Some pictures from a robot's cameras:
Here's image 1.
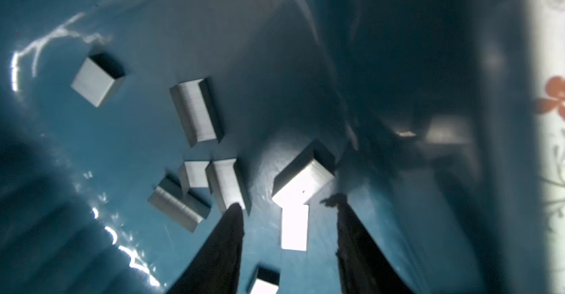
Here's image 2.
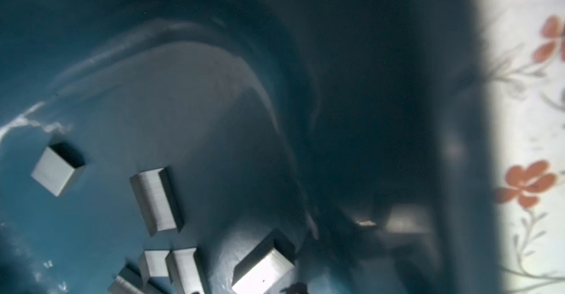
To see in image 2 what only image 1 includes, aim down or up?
down

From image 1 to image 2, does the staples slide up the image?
no

